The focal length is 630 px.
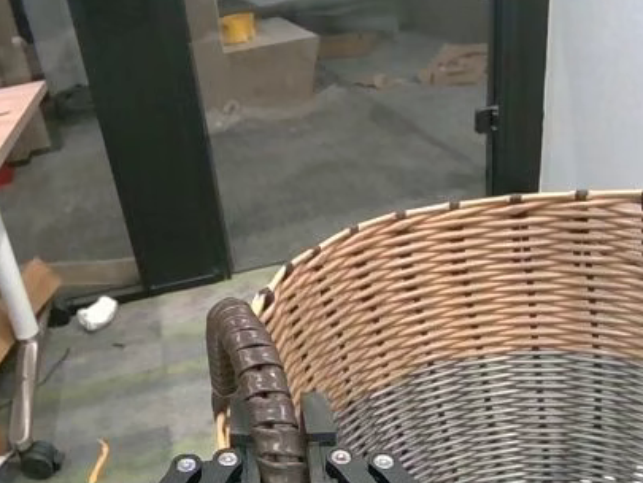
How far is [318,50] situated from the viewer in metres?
1.79

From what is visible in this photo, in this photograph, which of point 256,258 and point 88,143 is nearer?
point 88,143

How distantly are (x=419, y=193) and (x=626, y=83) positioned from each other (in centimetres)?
66.9

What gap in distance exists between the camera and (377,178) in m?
2.03

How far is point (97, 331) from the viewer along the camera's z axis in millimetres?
1778

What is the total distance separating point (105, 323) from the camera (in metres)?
1.80

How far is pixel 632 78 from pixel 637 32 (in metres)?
0.11

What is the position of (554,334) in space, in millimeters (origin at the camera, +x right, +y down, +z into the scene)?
(146, 58, 415)

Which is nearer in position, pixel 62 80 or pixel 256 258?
pixel 62 80

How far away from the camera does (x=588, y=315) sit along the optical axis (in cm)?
40.5

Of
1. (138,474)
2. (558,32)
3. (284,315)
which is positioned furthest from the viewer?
(558,32)

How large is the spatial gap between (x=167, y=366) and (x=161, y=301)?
0.33 meters

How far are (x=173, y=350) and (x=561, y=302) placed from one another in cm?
140.5

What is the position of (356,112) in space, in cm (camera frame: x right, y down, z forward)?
(10.2, -39.4, 191.4)

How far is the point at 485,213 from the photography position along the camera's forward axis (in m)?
0.42

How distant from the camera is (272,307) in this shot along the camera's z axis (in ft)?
1.17

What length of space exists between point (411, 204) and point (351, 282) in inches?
68.53

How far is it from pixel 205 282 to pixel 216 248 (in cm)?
11.9

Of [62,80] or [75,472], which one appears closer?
[75,472]

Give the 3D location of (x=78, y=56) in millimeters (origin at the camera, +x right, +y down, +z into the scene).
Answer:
(-646, -494, 1583)

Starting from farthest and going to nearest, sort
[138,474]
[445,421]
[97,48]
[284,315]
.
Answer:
[97,48], [138,474], [445,421], [284,315]

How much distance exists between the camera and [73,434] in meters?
1.41

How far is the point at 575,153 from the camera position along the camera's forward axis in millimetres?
1922
